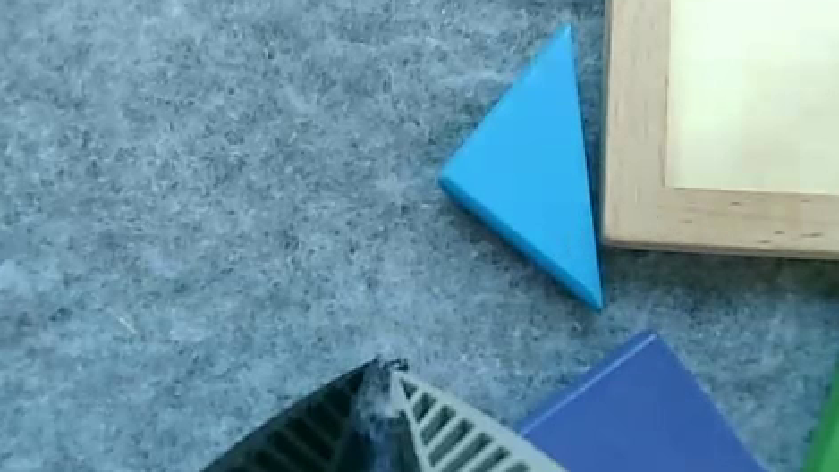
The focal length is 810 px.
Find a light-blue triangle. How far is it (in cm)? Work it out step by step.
Location: (517, 174)
Endpoints: (440, 183), (586, 166)
Size in the image = √((586 − 440)² + (183 − 166)²) = 147 px
Physical size ≈ 2.3 cm
Distance = focal length × physical size ÷ size in the image = 810 × 2.3 ÷ 147 = 12.7 cm
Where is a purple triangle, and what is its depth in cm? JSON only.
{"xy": [635, 429], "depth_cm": 12.0}
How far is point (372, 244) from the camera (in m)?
0.14
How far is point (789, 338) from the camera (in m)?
0.13
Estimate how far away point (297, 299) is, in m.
0.14
